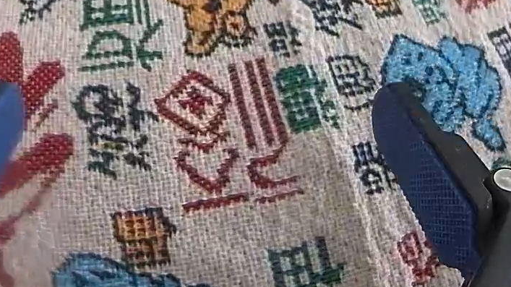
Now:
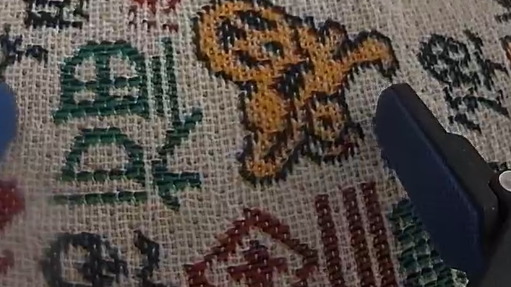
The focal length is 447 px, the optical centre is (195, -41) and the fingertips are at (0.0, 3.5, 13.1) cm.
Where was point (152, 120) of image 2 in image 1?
[136, 25]
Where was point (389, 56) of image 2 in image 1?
out of view
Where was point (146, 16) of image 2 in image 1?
out of view
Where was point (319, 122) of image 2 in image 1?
[230, 26]
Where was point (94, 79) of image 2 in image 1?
[102, 6]
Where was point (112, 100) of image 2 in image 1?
[113, 17]
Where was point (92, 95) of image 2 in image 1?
[102, 15]
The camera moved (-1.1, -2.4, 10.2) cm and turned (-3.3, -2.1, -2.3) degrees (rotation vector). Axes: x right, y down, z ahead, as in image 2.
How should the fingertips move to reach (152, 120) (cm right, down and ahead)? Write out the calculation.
Match in image 1: (136, 25)
Lens distortion: small
With the camera's turn undone = (136, 25) rotated by (3.3, 2.1, 2.3) degrees = (151, -3)
Parallax in y = -3 − 120 = -123 px
Pixels from centre = -3 − (-41) = 38 px
Depth = (focal length × move down − pixels from centre × move ahead) / parallax = (447 × (-2.4) − 38 × 10.2) / (-123) = (-1072.8 − 387.6) / (-123) = -1460.4 / (-123) = 11.9 cm
Right of the camera ≈ -1.2 cm
Down from the camera ≈ 4.5 cm
From the fingertips = (right, down, depth) − fingertips = (-1.2, 4.5, 11.9) − (0.0, 3.5, 13.1) = (-1.2, 1.0, -1.2) cm
Between the fingers? yes
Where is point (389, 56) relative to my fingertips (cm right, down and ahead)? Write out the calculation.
Match in image 1: out of view, so can't triangulate
Depth ≈ 12.7 cm
Right of the camera ≈ 6.0 cm
Down from the camera ≈ 3.0 cm
From the fingertips = (right, down, depth) − fingertips = (6.0, 3.0, 12.7) − (0.0, 3.5, 13.1) = (6.0, -0.5, -0.4) cm
Between the fingers? no
